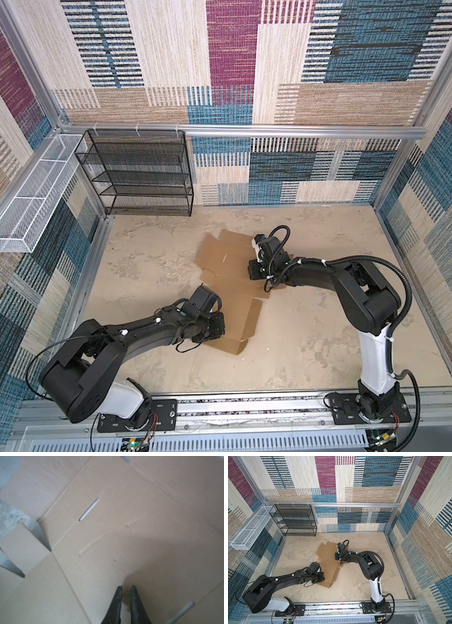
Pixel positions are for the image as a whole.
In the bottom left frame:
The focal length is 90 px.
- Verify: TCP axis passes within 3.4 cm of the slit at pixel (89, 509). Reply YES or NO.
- NO
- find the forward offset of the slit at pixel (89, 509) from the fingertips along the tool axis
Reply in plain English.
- Projected onto the approach axis, the distance from the fingertips to the slit at pixel (89, 509) comes to 7.0 cm.
